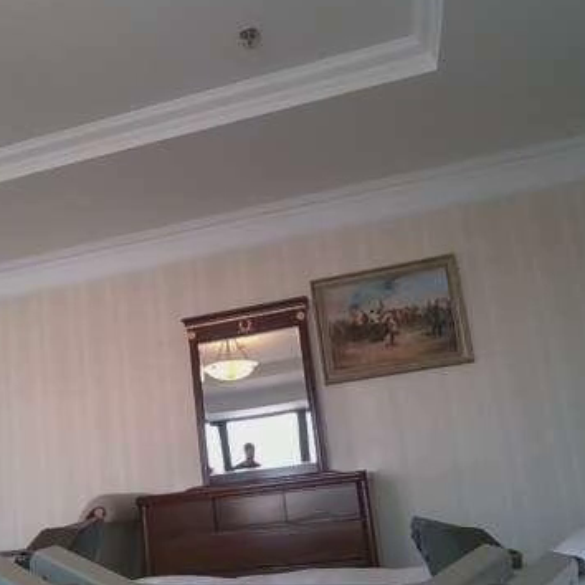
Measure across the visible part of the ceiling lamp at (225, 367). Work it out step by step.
True size ≈ 22.1 cm
Edges: (215, 378), (244, 350)
Size in the image = √((244 - 215)² + (378 - 350)²) = 40 px
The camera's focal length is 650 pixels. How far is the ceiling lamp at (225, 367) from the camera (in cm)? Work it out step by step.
Distance = focal length × true size / size in the image = 650 × 22.1 / 40 = 359.1 cm
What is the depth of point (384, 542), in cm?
329.7
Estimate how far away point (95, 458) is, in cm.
378.1
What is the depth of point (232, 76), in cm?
273.2
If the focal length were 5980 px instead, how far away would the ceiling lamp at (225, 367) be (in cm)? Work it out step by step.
Distance = focal length × true size / size in the image = 5980 × 22.1 / 40 = 3303.9 cm
